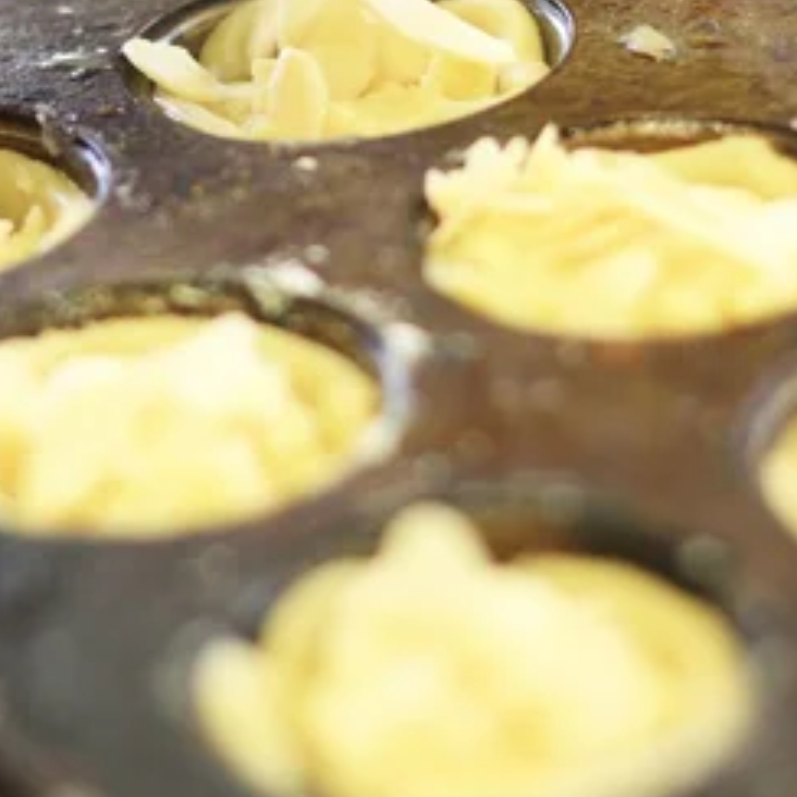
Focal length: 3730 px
Checking: how far is the pastry dough in cup @ [475, 687] from my camera right now?
=> 343 mm
